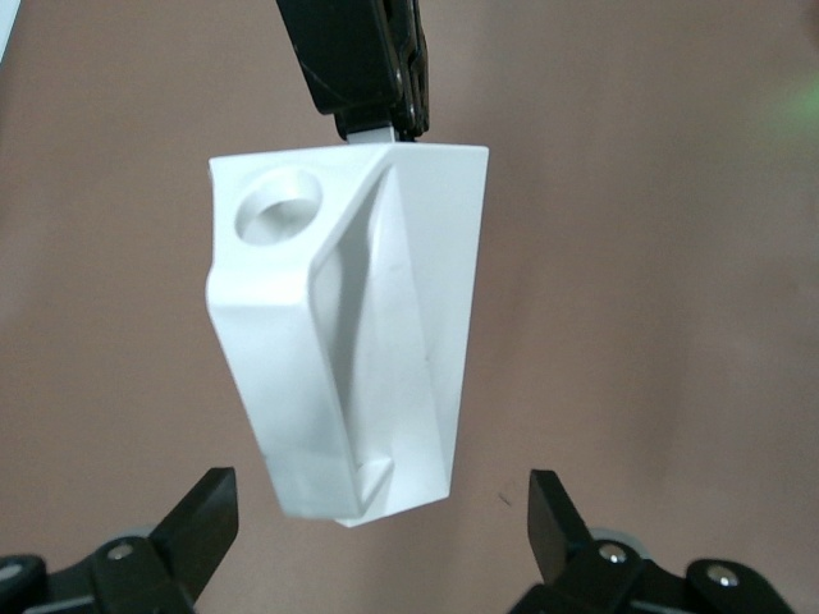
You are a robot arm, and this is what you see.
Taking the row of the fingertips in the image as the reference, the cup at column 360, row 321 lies above it.
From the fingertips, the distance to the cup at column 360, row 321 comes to 9 centimeters.
